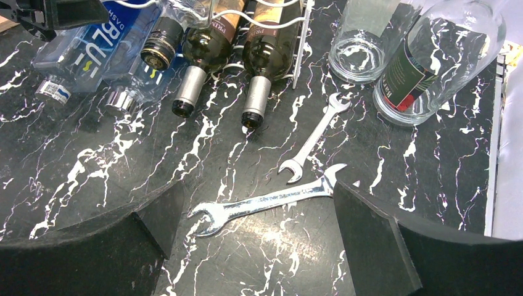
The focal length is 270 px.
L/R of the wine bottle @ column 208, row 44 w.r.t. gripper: Left.
